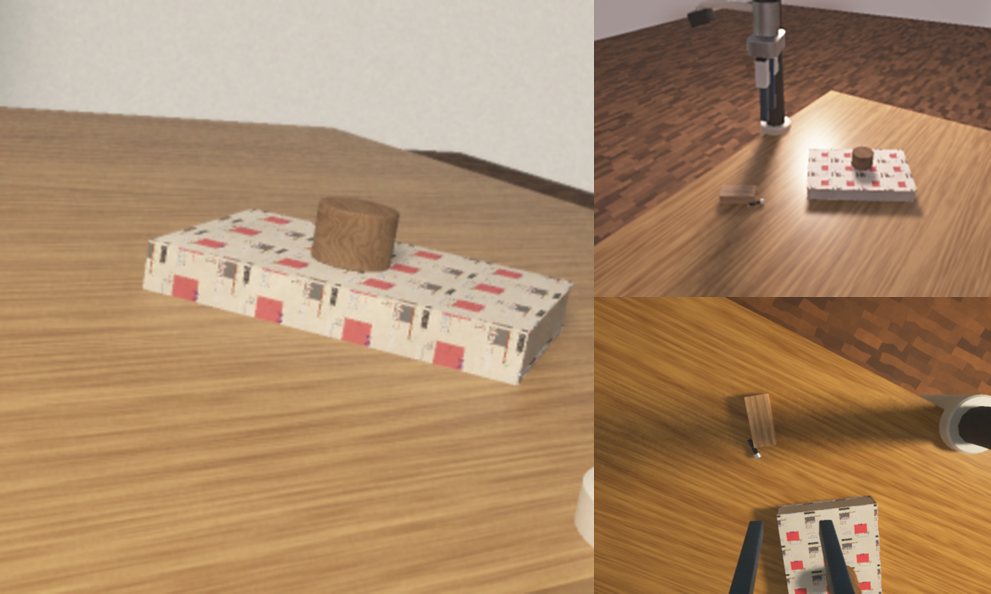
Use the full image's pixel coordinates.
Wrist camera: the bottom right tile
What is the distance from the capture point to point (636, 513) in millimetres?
397

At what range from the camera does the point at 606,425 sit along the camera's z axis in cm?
36.4

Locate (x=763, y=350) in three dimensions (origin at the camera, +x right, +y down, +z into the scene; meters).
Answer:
(-0.044, -0.141, 0.339)

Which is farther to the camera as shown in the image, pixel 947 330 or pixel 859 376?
pixel 947 330

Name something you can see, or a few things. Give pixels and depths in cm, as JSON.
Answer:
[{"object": "bolt", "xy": [754, 450], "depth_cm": 36.3}, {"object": "book", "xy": [851, 537], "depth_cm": 37.1}, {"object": "block", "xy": [761, 420], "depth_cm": 33.9}]

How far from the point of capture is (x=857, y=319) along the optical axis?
3.097ft

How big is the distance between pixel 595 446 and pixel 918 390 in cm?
110.2

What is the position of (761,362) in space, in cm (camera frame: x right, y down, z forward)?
(-4.7, -12.4, 34.3)

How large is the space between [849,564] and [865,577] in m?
0.04

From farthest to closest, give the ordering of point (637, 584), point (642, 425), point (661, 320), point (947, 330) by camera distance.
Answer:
point (947, 330), point (637, 584), point (642, 425), point (661, 320)

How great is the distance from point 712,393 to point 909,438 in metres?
0.32

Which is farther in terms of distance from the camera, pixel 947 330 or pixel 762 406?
pixel 947 330

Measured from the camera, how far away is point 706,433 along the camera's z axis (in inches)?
14.42

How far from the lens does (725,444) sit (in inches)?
14.56

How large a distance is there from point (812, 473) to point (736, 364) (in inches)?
8.15

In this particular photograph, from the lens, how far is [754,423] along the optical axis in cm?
34.0

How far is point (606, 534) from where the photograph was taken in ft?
1.33

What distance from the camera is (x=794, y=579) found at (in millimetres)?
389
